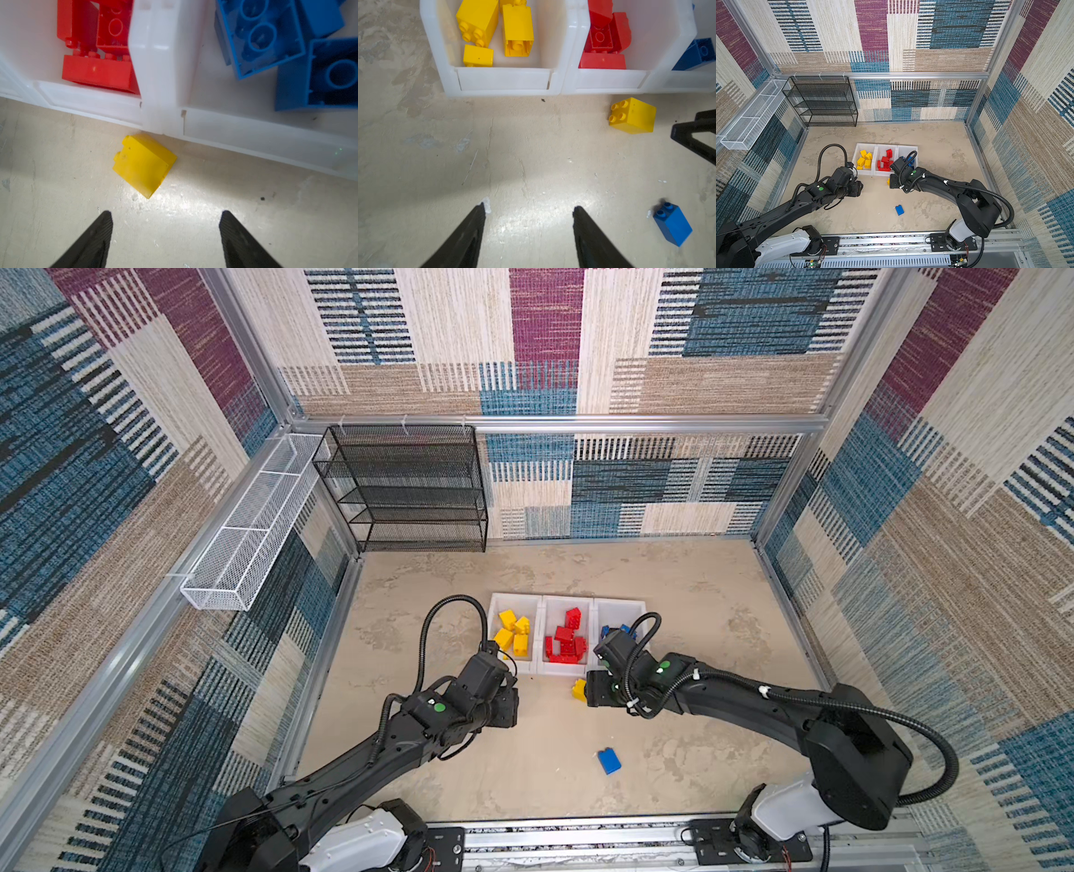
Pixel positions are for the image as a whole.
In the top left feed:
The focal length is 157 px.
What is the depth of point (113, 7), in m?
0.12
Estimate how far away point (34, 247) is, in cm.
20.6
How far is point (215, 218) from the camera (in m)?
0.14
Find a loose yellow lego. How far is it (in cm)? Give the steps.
Pixel: (143, 165)
Edges: (122, 148), (164, 178)
Span in pixels = sqrt((164 - 122)**2 + (178 - 148)**2) = 52 px
Actual span ~ 4.0 cm
Depth = focal length * actual span / span in pixels = 157 * 4.0 / 52 = 12.1 cm
